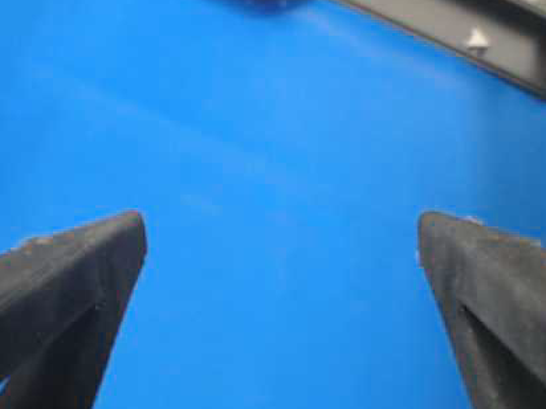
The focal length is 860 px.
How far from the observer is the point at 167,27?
66.1cm

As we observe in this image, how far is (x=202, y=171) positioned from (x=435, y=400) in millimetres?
211

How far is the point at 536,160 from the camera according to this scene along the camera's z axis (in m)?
0.760

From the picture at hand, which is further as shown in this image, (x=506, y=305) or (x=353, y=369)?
(x=353, y=369)

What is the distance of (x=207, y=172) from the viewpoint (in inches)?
22.69

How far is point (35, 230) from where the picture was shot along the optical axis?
48.6 cm

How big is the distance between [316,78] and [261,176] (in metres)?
0.138

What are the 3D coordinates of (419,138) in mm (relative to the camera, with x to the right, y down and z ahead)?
(121, -55, 706)

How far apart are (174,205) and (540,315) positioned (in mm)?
449

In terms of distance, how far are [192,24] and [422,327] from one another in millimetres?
296

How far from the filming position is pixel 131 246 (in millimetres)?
151

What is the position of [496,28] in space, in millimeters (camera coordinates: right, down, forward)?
(236, -187, 901)

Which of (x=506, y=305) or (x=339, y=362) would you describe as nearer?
(x=506, y=305)

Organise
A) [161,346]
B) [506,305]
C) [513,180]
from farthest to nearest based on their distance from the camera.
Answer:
[513,180] → [161,346] → [506,305]

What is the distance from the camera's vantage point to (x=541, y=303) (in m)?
0.106

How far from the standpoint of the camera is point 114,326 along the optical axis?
14.6cm

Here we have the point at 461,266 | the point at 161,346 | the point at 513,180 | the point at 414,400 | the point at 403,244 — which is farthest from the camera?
the point at 513,180

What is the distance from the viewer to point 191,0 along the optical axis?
0.697 m

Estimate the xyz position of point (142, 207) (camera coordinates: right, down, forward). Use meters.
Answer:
(-0.080, 0.002, 0.532)

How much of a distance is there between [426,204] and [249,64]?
0.576ft

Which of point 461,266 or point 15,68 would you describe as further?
point 15,68

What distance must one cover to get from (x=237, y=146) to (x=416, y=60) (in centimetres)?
25.0

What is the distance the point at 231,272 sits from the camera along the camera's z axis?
1.737 ft
